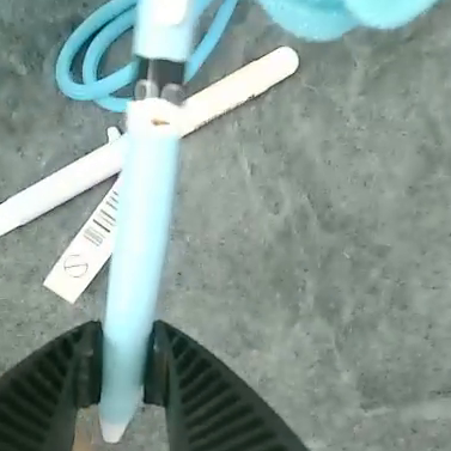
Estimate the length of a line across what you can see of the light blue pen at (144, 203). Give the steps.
Real size ≈ 1.1 cm
Edges: (120, 201), (172, 206)
Apparent size = √((172 − 120)² + (206 − 201)²) = 52 px
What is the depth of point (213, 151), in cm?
22.3
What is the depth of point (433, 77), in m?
0.220
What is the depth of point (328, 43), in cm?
21.4
